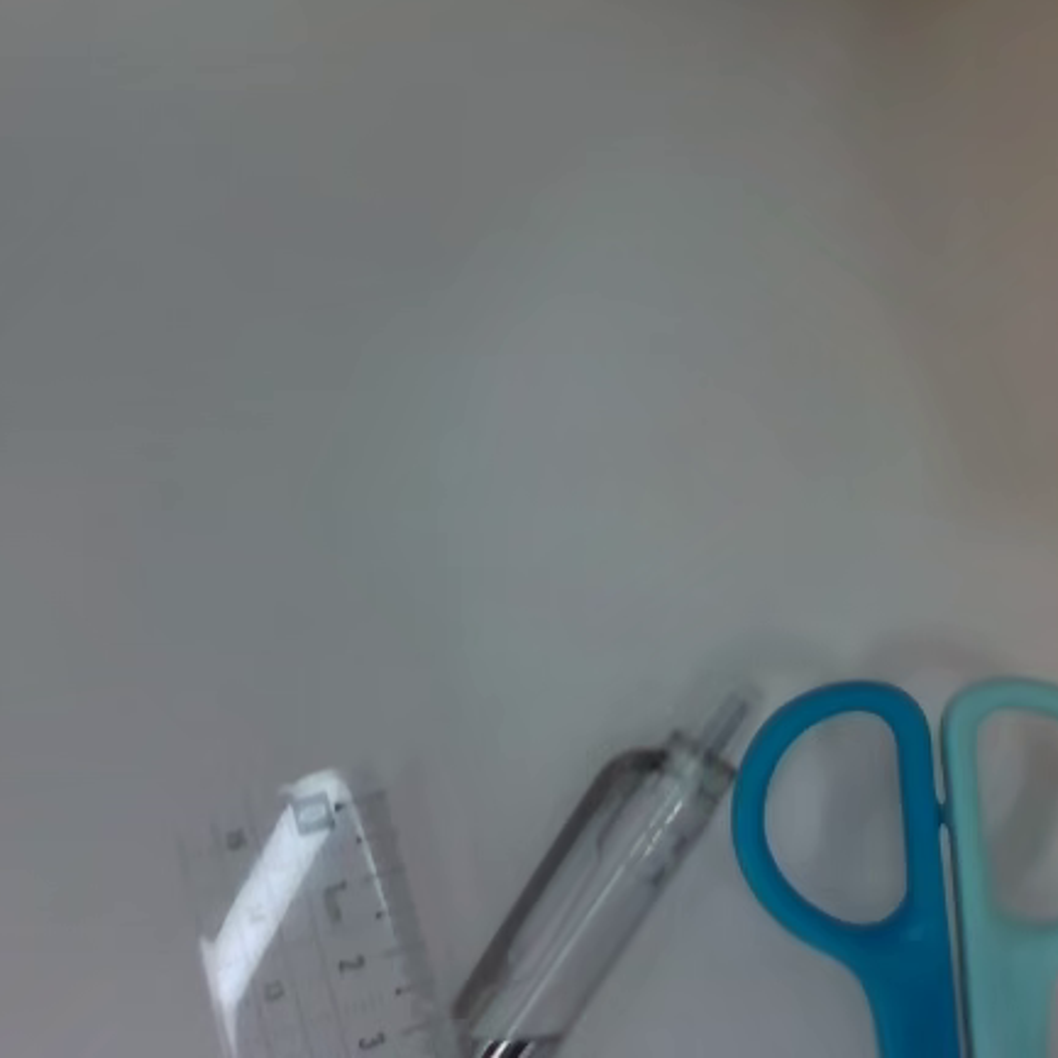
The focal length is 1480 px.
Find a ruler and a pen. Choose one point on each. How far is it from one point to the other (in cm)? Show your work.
Ruler: pixel (321, 915), depth ≈ 20.0 cm
Pen: pixel (599, 888), depth ≈ 20.2 cm
Gap in the image plane ≈ 3.7 cm
Depth gap = 20.2 − 20.0 = 0.2 cm
Straight-line distance = √(gap in the image plane² + depth gap²) = √(3.7² + 0.2²) = 3.7 cm
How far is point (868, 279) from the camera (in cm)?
22.8
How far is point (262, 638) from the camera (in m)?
0.224
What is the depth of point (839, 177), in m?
0.232
